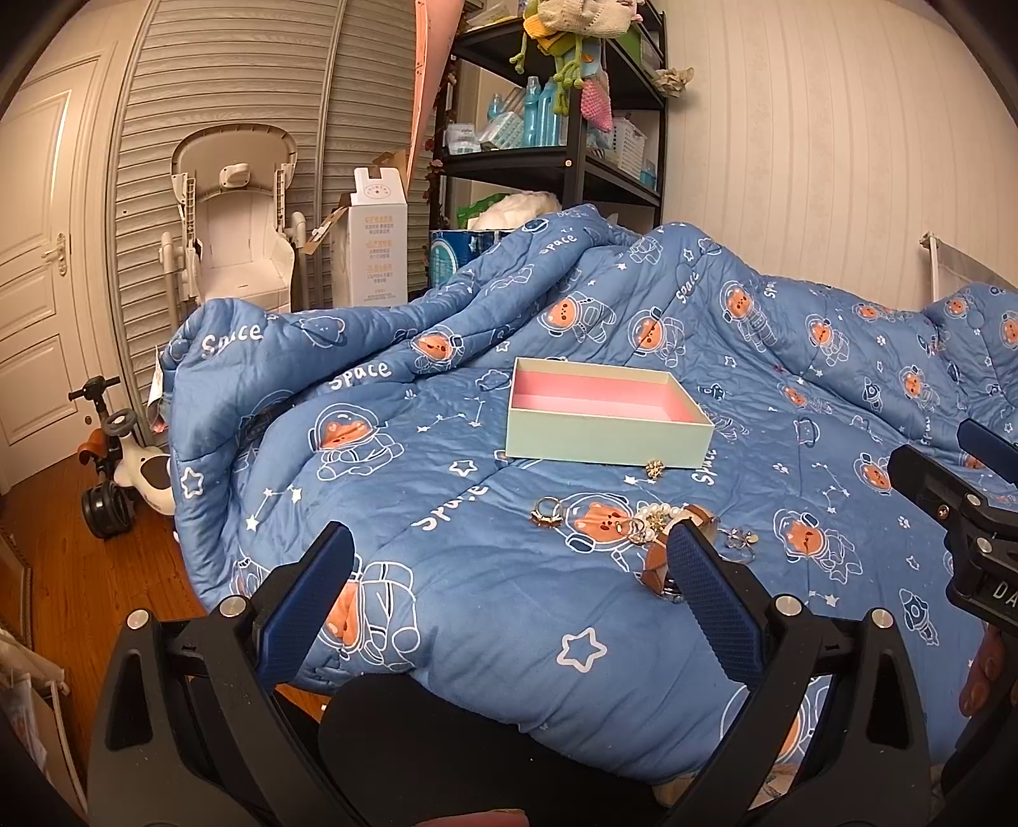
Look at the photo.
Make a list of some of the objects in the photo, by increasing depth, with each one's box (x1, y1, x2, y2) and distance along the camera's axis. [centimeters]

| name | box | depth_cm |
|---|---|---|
| blue space quilt | [160, 206, 1018, 782] | 21.2 |
| gold ring | [627, 517, 650, 545] | 27.1 |
| gold ring | [530, 496, 564, 527] | 28.0 |
| green pink open box | [506, 358, 713, 468] | 45.9 |
| white cardboard box | [304, 167, 408, 307] | 63.4 |
| blue plastic bottle | [538, 79, 560, 146] | 79.8 |
| blue plastic bottle | [522, 76, 541, 147] | 86.0 |
| black metal shelf | [442, 146, 660, 209] | 86.6 |
| beige high chair | [160, 123, 306, 312] | 87.0 |

